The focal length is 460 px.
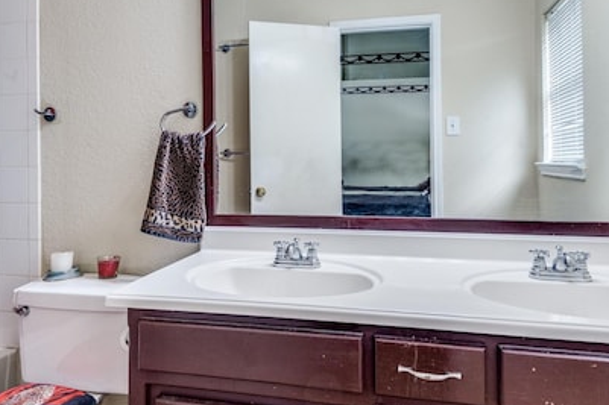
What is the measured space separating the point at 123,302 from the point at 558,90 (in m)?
1.35

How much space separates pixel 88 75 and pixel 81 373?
1.05m

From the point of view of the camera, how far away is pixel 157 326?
1126 millimetres

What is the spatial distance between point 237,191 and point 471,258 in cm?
79

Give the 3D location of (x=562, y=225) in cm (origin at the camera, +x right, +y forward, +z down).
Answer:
(77, 139, 6)

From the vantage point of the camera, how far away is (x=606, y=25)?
1.33 m

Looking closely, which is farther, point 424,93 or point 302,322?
point 424,93

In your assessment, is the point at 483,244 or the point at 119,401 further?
the point at 119,401

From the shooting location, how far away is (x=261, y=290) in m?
1.47

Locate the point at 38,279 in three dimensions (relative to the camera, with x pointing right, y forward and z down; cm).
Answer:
(-101, 177, 29)

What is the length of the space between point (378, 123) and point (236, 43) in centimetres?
58

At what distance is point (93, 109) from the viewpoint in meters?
1.70

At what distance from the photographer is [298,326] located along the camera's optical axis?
3.47 ft

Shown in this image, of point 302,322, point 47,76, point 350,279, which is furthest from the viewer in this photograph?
point 47,76

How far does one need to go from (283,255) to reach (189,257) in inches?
13.9

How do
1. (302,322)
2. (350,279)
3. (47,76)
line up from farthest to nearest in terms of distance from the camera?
(47,76), (350,279), (302,322)

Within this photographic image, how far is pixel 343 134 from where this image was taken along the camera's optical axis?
1.53 meters

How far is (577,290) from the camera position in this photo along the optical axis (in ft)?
4.14

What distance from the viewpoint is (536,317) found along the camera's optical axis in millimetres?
954

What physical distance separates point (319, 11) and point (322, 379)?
1.14 metres

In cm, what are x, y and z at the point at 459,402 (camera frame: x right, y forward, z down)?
(31, 98, 40)

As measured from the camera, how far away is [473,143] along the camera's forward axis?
1446 millimetres
